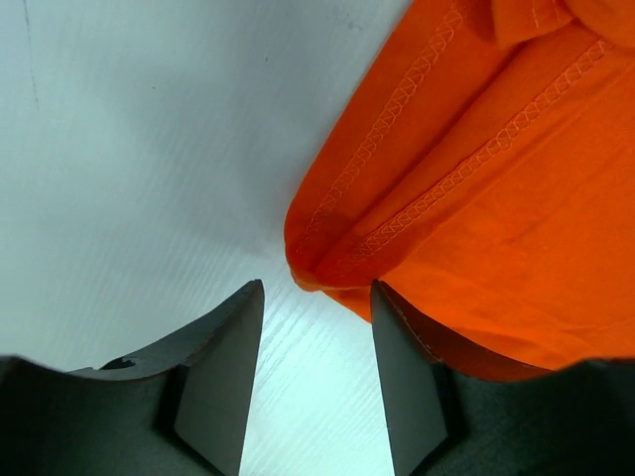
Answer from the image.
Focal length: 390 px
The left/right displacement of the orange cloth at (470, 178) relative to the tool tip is 6 centimetres to the right.
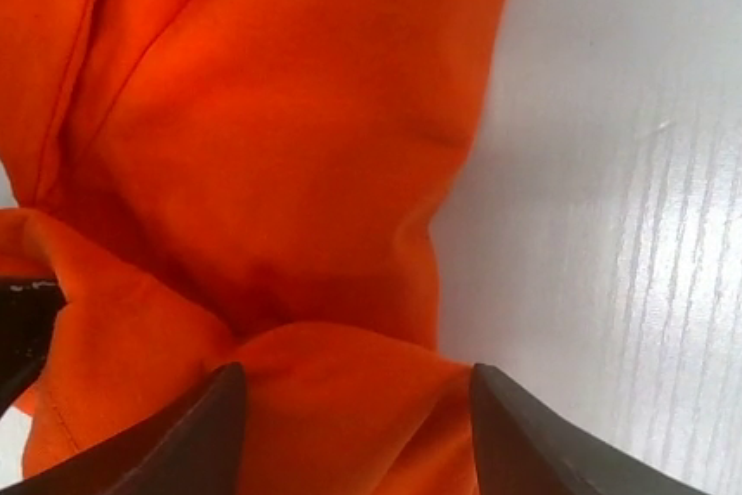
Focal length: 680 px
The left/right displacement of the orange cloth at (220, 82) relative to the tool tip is 4 centimetres to the left.
